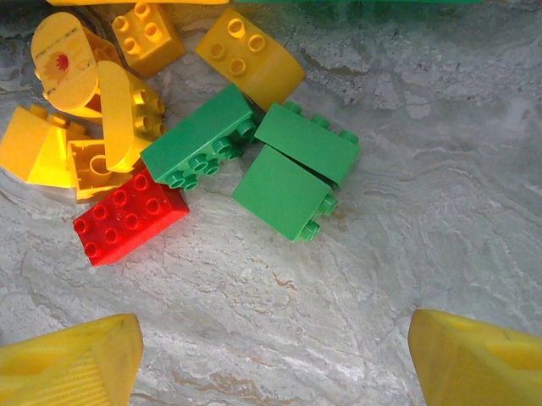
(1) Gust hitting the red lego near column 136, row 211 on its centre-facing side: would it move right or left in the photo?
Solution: left
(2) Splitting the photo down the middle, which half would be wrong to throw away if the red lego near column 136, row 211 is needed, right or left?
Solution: left
